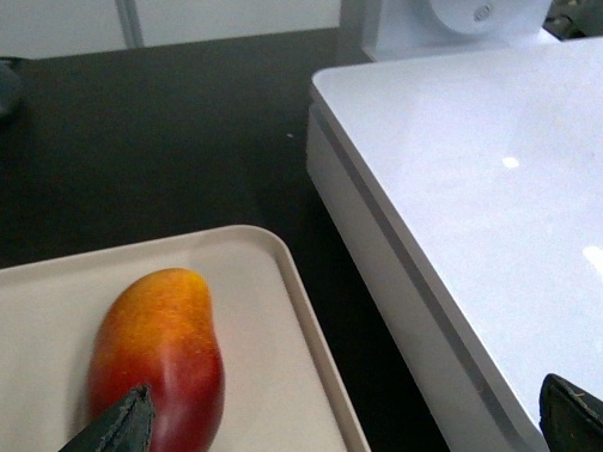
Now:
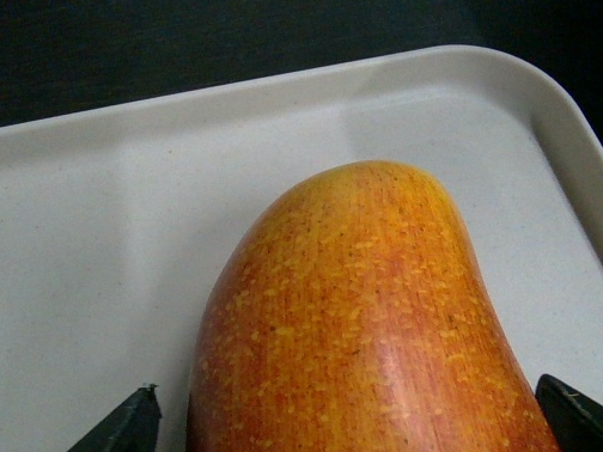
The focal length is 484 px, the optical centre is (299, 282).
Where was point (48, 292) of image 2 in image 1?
[41, 333]
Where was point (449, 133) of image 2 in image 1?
[236, 262]
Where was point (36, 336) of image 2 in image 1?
[33, 351]
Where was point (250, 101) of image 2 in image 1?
[144, 251]
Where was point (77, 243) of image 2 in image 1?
[56, 313]
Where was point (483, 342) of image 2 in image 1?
[191, 314]
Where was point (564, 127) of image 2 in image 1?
[283, 257]
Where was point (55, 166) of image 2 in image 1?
[49, 281]
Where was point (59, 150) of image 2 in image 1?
[51, 274]
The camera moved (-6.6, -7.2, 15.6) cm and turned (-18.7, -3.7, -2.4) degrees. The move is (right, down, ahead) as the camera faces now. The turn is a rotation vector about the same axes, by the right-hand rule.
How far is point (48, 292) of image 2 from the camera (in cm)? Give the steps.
Same point in image 1: (41, 333)
Lens distortion: small
With the camera's turn undone = (41, 333) rotated by (18.7, 3.7, 2.4) degrees = (76, 164)
Disparity in y = 164 - 292 = -128 px
Pixels from centre = 164 - 282 = -118 px
Depth = (focal length × move down - pixels from centre × move ahead) / disparity = (484 × (-7.2) - (-118) × 15.6) / (-128) = (-3484.8 - (-1840.8)) / (-128) = -1644 / (-128) = 12.8 cm
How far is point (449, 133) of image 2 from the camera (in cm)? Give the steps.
Same point in image 1: (236, 262)
Lens distortion: small
With the camera's turn undone = (236, 262) rotated by (18.7, 3.7, 2.4) degrees = (269, 94)
Disparity in x = 269 - 449 = -180 px
Pixels from centre = 269 - 299 = -30 px
Depth = (focal length × move right - pixels from centre × move ahead) / disparity = (484 × (-6.6) - (-30) × 15.6) / (-180) = (-3194.4 - (-468)) / (-180) = -2726.4 / (-180) = 15.1 cm
